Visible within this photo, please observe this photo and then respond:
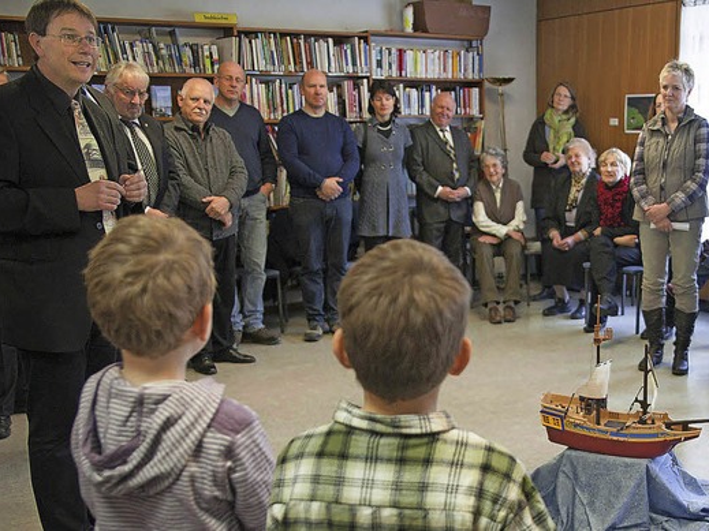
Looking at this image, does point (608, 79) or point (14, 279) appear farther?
point (608, 79)

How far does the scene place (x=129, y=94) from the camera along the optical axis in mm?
4042

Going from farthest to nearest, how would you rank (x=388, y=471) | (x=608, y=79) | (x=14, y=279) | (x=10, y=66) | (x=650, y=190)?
(x=608, y=79) > (x=10, y=66) > (x=650, y=190) > (x=14, y=279) > (x=388, y=471)

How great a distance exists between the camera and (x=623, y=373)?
4374 mm

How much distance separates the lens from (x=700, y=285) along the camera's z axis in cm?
558

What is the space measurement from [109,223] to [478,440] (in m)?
1.54

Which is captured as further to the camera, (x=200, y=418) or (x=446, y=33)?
(x=446, y=33)

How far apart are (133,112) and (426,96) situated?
10.7 feet

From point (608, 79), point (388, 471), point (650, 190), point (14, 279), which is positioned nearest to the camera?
point (388, 471)

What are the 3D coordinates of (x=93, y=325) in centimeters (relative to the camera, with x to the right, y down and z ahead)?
(-74, 17, 228)

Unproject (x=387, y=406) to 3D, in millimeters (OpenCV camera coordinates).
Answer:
(48, 207, 1179)

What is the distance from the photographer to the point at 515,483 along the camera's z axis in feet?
3.73

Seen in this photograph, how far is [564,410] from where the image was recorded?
105 inches

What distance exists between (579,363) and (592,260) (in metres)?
1.00

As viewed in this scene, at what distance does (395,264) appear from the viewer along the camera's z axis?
3.80ft

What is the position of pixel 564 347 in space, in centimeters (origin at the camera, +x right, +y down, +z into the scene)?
(130, 51, 494)

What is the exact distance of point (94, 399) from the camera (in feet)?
4.56

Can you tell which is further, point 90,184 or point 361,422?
point 90,184

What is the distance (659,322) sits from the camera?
4482mm

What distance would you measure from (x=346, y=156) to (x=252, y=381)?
69.5 inches

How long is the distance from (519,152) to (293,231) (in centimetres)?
285

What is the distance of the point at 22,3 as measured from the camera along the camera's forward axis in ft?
17.9

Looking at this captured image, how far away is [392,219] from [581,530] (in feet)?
10.9
